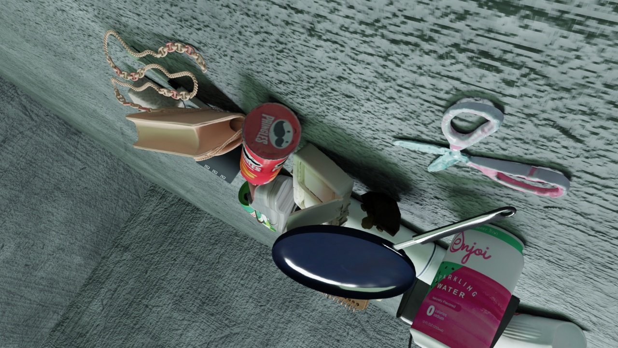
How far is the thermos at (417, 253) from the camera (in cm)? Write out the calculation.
Edges: (348, 216), (438, 267)
Physical size parallel to the image plane ≈ 17.5 cm
Apparent size = √((438 − 348)² + (267 − 216)²) = 103 px
Focal length ≈ 440 px
Distance from the camera = focal length × physical size ÷ apparent size = 440 × 17.5 ÷ 103 = 74.8 cm
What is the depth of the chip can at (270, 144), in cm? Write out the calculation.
Edges: (268, 102), (268, 183)
Physical size parallel to the image plane ≈ 11.8 cm
Apparent size = 183 − 102 = 81 px
Distance from the camera = focal length × physical size ÷ apparent size = 440 × 11.8 ÷ 81 = 64.1 cm
